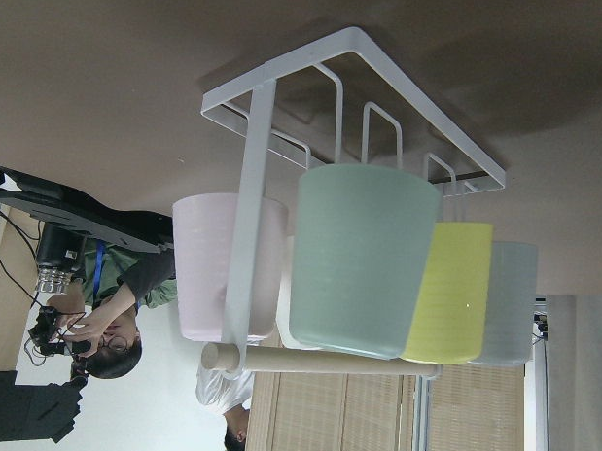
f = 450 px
**I want to know how far the point at (x=18, y=222) is from the camera. [inches] Digits only.**
41.2

**hey which is further back, the point at (x=551, y=250) or the point at (x=578, y=363)**
point at (x=578, y=363)

**Give me the range from the camera to the point at (x=210, y=332). [inches] Digits only.**
10.1

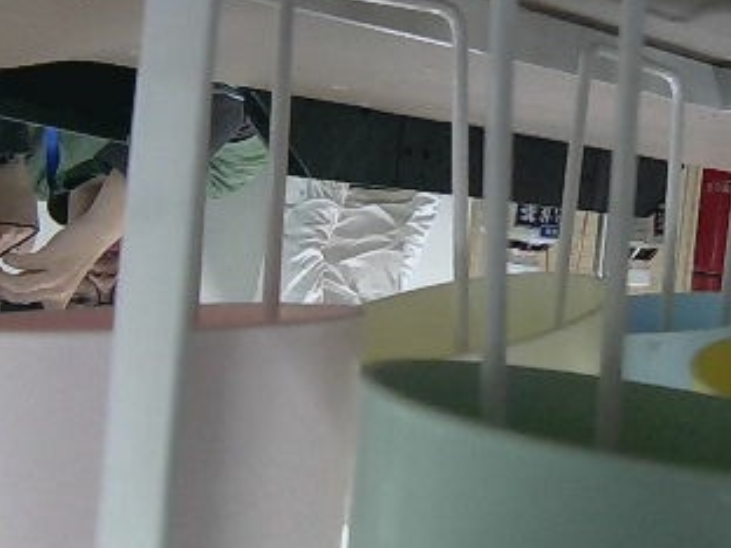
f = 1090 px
**I want to know how far the point at (x=85, y=469) is from the camera. [inches] Digits only.**
6.9

**hey which is further back, the point at (x=479, y=439) or the point at (x=258, y=48)**
point at (x=258, y=48)

**Give me the range from the camera to the point at (x=92, y=350). [inches] Digits only.**
6.8

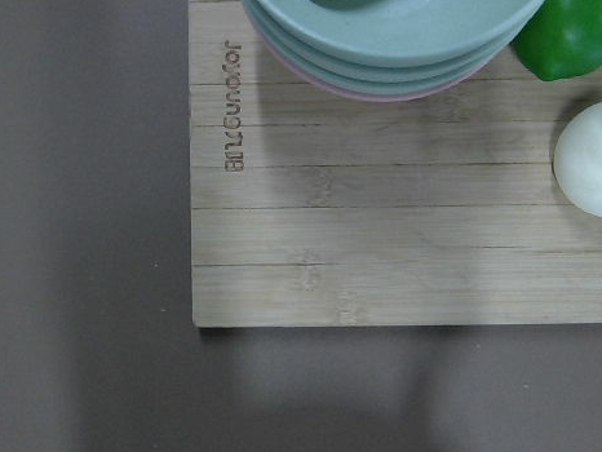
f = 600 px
**I want to know how far the point at (x=129, y=252) is from the camera. [inches] Digits only.**
13.2

**Give me the range from the camera to the point at (x=323, y=225). [inches] Digits only.**
12.6

